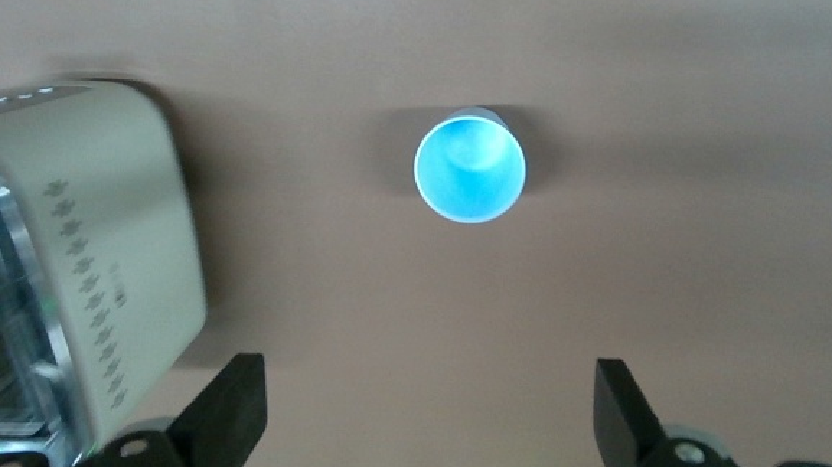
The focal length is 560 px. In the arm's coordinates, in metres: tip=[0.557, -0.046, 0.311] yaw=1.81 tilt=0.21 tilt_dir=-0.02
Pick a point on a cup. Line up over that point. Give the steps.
Cup: at (469, 165)
Going straight down, the gripper lands at: (473, 144)
Error right in the image: about -0.004 m
Error up in the image: about -0.017 m
Image right, in the arm's axes = (cos(yaw), sin(yaw)) = (cos(1.81), sin(1.81)) = (-0.237, 0.972)
Image up, in the arm's axes = (-sin(yaw), cos(yaw)) = (-0.972, -0.237)
Move = error right * image right + error up * image up = -0.004 * (-0.237, 0.972) + (-0.017) * (-0.972, -0.237) = (0.017, 0.000) m
Target = tip + move = (0.557, -0.046) + (0.017, 0.000) = (0.574, -0.046) m
Length of the move = sqrt(0.017^2 + 0.000^2) = 0.017 m
Lined up already (within 0.02 m)? 0.017 < 0.02, so yes
